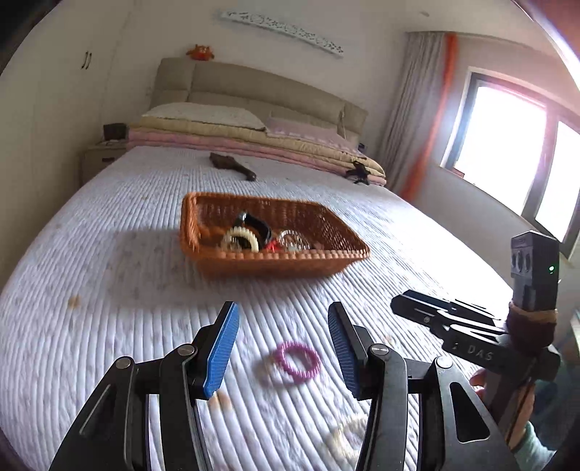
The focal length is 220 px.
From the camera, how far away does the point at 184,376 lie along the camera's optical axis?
2.25 inches

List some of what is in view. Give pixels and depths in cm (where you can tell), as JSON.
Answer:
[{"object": "white quilted bed", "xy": [108, 290], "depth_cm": 20.9}, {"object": "clear bead bracelet", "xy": [293, 240]}, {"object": "pink bead bracelet", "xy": [297, 360]}, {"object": "cream coil bracelet", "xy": [239, 240]}, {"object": "pale cream ring", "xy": [344, 440]}, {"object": "black band", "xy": [255, 225]}]

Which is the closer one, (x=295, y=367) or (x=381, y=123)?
(x=295, y=367)

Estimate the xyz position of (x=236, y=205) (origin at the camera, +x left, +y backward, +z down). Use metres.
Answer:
(0.088, -0.396, -0.078)

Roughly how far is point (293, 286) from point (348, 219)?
405 millimetres

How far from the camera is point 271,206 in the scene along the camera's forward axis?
425mm

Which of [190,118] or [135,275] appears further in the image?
[190,118]

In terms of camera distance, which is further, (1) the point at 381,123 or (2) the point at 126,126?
(1) the point at 381,123

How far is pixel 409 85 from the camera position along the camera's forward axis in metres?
1.652

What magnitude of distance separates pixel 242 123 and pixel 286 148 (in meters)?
0.296

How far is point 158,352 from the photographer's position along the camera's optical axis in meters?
0.177

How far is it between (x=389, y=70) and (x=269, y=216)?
252.6 centimetres

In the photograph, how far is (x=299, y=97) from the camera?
154.2 centimetres

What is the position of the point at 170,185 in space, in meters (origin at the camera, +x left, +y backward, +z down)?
(0.302, -0.519, -0.164)

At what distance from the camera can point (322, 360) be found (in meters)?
0.228

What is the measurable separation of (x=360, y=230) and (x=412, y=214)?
28.64 inches

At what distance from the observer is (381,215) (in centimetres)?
83.6

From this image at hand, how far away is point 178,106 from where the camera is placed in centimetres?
96.9
